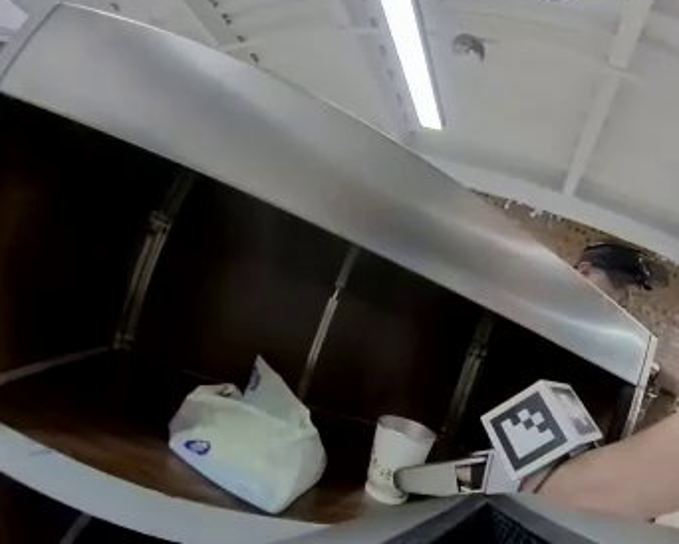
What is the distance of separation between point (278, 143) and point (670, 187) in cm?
268.3

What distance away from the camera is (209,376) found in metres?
0.557

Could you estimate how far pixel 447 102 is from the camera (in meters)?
2.242

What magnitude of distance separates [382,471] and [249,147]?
0.316m

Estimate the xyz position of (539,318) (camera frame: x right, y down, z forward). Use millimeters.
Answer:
(165, 34, 213)

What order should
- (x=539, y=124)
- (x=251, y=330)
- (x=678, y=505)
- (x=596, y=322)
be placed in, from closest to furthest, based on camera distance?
(x=678, y=505)
(x=596, y=322)
(x=251, y=330)
(x=539, y=124)

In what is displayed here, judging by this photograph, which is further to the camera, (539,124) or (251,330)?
(539,124)

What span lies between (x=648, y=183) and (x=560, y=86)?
1025mm

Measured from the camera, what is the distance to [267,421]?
0.279 m

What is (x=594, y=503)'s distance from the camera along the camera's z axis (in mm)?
124

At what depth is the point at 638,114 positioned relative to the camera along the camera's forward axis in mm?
1216

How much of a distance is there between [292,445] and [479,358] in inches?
17.06

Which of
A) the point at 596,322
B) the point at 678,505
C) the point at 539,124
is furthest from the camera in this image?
the point at 539,124

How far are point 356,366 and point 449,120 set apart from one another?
2.491 meters

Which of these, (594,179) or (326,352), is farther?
(594,179)

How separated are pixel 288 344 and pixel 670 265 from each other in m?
2.802

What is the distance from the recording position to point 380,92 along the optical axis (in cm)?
240.0

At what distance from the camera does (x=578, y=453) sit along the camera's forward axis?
153 millimetres

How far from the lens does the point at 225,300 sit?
0.580 m

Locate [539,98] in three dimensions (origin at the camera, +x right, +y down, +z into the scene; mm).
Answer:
(1192, -1273, 1679)

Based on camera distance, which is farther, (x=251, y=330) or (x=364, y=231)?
(x=251, y=330)

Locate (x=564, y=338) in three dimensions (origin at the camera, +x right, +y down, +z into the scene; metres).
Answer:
(0.200, 0.053, 0.215)

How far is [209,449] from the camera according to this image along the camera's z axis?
10.45 inches
